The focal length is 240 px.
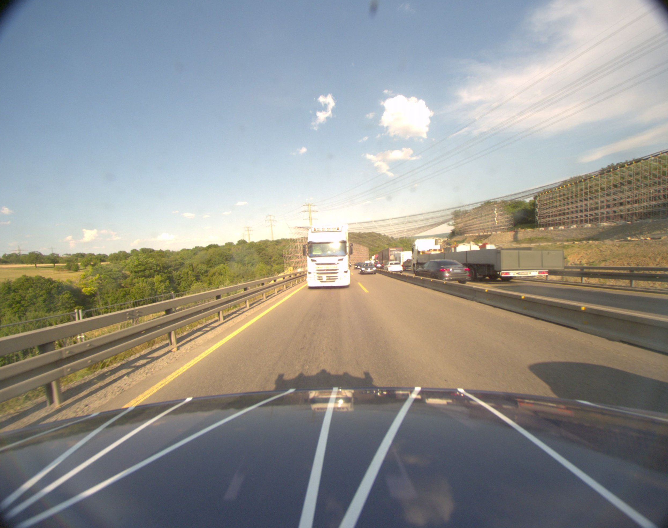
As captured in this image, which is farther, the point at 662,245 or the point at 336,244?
the point at 662,245

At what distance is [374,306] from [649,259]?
256 ft

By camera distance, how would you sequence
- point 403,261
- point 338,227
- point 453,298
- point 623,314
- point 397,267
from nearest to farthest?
point 623,314, point 453,298, point 338,227, point 397,267, point 403,261

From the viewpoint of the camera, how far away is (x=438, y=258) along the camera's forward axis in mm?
20536

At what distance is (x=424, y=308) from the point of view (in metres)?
7.98

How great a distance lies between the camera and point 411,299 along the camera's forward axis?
9876mm

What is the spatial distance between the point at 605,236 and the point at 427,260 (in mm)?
90110

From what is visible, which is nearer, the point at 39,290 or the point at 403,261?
the point at 403,261

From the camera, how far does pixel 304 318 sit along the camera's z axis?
736 centimetres

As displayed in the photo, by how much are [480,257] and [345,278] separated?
8.09 metres

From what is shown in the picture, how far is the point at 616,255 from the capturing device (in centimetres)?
5856

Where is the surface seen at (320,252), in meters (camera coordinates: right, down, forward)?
(-0.84, -0.67, 14.87)

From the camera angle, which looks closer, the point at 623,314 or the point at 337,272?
the point at 623,314

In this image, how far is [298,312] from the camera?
27.0 ft

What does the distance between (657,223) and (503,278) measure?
285 ft

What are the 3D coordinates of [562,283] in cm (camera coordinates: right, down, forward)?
(1175, 102, 1242)

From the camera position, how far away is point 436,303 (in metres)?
8.74

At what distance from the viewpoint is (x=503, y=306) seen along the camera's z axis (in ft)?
22.9

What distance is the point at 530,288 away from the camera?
11947 millimetres

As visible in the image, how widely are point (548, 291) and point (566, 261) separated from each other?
82.7m

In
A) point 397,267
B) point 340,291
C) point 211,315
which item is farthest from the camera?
point 397,267

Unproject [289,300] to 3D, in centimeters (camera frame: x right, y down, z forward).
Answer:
(-202, 163, 1101)

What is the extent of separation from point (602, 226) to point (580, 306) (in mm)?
107828
